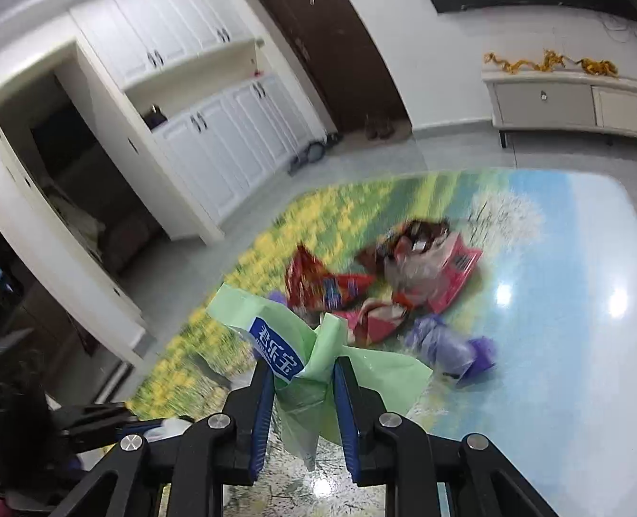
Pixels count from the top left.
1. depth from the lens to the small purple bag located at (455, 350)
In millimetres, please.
174
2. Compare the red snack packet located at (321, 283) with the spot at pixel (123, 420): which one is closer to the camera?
spot at pixel (123, 420)
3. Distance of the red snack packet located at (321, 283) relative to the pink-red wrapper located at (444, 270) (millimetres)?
120
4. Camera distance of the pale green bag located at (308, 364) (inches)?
4.6
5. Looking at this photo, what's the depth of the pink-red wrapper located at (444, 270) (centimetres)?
23.3
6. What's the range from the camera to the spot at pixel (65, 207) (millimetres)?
2124
